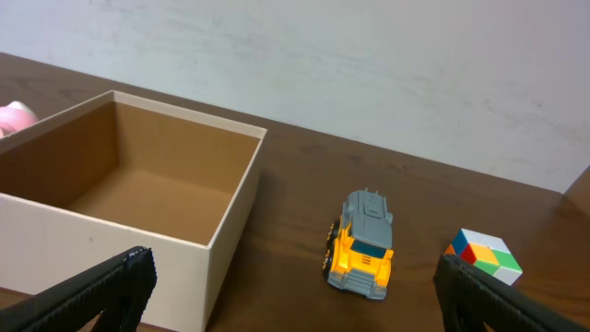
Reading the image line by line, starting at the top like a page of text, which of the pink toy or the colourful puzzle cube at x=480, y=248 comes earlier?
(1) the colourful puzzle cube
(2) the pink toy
2

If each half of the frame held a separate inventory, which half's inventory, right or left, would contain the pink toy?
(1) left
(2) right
1

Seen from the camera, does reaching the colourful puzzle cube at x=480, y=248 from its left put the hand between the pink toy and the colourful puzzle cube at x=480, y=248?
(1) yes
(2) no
1

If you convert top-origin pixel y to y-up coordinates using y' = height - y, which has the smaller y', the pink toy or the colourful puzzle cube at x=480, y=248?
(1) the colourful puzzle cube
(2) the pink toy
1

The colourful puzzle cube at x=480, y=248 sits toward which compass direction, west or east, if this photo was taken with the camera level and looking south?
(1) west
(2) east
1

